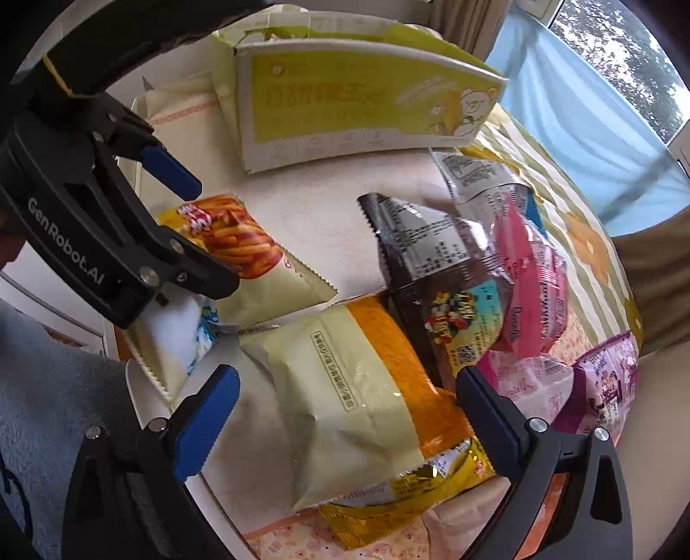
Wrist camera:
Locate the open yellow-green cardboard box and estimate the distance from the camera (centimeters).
x=357, y=103, 17.4 centimetres
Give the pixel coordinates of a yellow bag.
x=410, y=491
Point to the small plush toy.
I can't find the small plush toy in this picture.
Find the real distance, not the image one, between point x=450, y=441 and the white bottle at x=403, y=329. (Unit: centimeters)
I'd need a view that shows the white bottle, and this one doesn't.
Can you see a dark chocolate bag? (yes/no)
yes
